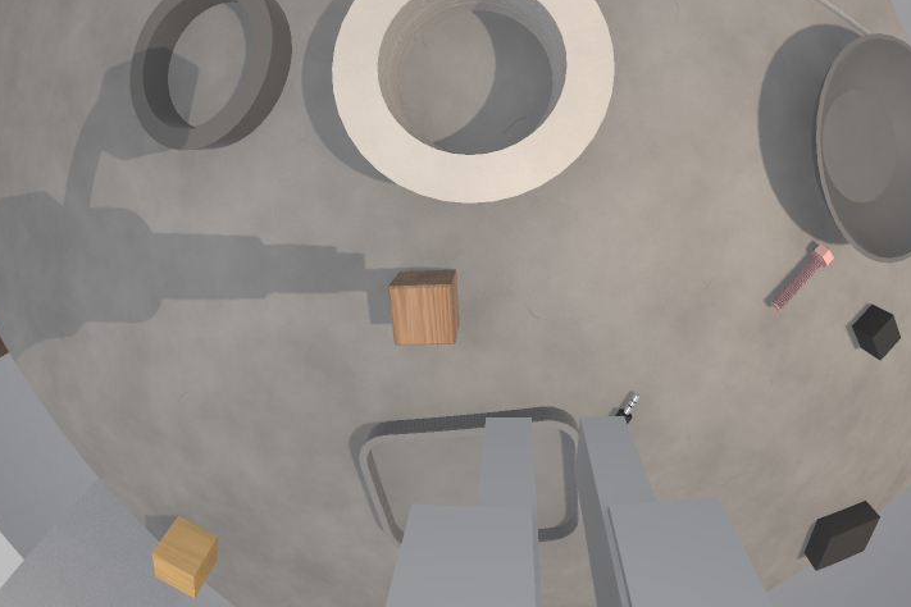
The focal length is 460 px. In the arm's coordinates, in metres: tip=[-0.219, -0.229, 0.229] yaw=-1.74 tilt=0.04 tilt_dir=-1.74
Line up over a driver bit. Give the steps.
Driver bit: at (839, 12)
Where the gripper would land: (522, 281)
Offset right in the image ≈ 0.194 m
Offset up in the image ≈ 0.174 m
Image right, in the arm's axes = (cos(yaw), sin(yaw)) = (cos(-1.74), sin(-1.74)) = (-0.168, -0.986)
Image up, in the arm's axes = (-sin(yaw), cos(yaw)) = (0.986, -0.168)
Move = offset right · image right + offset up · image up = 0.194 · (-0.168, -0.986) + 0.174 · (0.986, -0.168) = (0.139, -0.221) m
Target = tip + move = (-0.219, -0.229) + (0.139, -0.221) = (-0.080, -0.450) m
Distance to move = √(0.139² + (-0.221)²) = 0.261 m
Lined up before the move (within 0.02 m)? 0.261 ≥ 0.02, so no
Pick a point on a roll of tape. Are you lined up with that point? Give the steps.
Roll of tape: at (458, 177)
Where the gripper would land: (522, 281)
Offset right in the image ≈ -0.029 m
Offset up in the image ≈ 0.057 m
Image right, in the arm's axes = (cos(yaw), sin(yaw)) = (cos(-1.74), sin(-1.74)) = (-0.168, -0.986)
Image up, in the arm's axes = (-sin(yaw), cos(yaw)) = (0.986, -0.168)
Move = offset right · image right + offset up · image up = -0.029 · (-0.168, -0.986) + 0.057 · (0.986, -0.168) = (0.061, 0.019) m
Target = tip + move = (-0.219, -0.229) + (0.061, 0.019) = (-0.158, -0.210) m
Distance to move = √(0.061² + 0.019²) = 0.064 m
Lined up (within 0.02 m)? 0.064 ≥ 0.02, so no
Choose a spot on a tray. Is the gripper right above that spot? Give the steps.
Tray: at (459, 468)
Where the gripper would land: (522, 281)
Offset right in the image ≈ -0.037 m
Offset up in the image ≈ -0.120 m
Image right, in the arm's axes = (cos(yaw), sin(yaw)) = (cos(-1.74), sin(-1.74)) = (-0.168, -0.986)
Image up, in the arm's axes = (-sin(yaw), cos(yaw)) = (0.986, -0.168)
Move = offset right · image right + offset up · image up = -0.037 · (-0.168, -0.986) + (-0.120) · (0.986, -0.168) = (-0.112, 0.057) m
Target = tip + move = (-0.219, -0.229) + (-0.112, 0.057) = (-0.331, -0.172) m
Distance to move = √((-0.112)² + 0.057²) = 0.126 m
Lined up (within 0.02 m)? 0.126 ≥ 0.02, so no
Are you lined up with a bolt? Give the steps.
Bolt: at (804, 274)
Where the gripper would land: (522, 281)
Offset right in the image ≈ 0.169 m
Offset up in the image ≈ 0.008 m
Image right, in the arm's axes = (cos(yaw), sin(yaw)) = (cos(-1.74), sin(-1.74)) = (-0.168, -0.986)
Image up, in the arm's axes = (-sin(yaw), cos(yaw)) = (0.986, -0.168)
Move = offset right · image right + offset up · image up = 0.169 · (-0.168, -0.986) + 0.008 · (0.986, -0.168) = (-0.021, -0.168) m
Target = tip + move = (-0.219, -0.229) + (-0.021, -0.168) = (-0.240, -0.397) m
Distance to move = √((-0.021)² + (-0.168)²) = 0.169 m
Lined up (within 0.02 m)? 0.169 ≥ 0.02, so no
